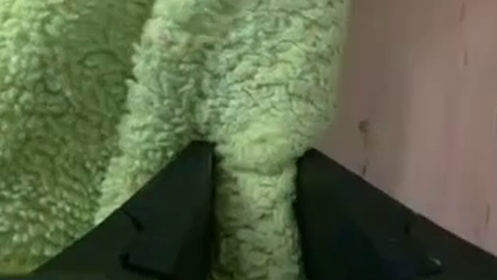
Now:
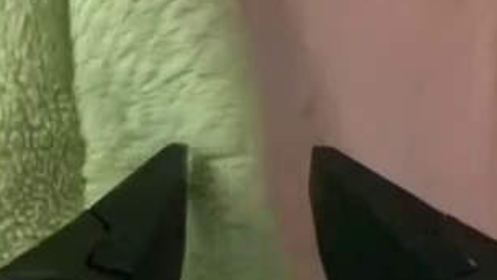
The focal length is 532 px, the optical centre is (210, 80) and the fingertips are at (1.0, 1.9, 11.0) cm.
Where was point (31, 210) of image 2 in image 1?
[19, 184]
